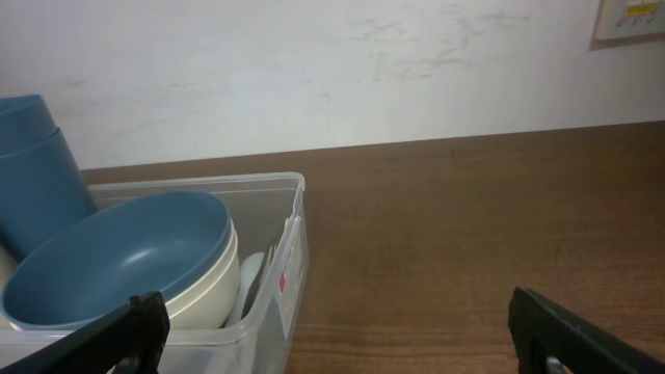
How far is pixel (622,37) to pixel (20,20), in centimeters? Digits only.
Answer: 96.6
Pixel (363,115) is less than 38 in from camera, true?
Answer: Yes.
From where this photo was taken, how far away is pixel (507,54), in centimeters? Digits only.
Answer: 53.1
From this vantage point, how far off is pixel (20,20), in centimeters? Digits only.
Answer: 56.4
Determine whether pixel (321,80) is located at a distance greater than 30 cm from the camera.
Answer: Yes.
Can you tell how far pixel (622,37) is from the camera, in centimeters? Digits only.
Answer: 50.4
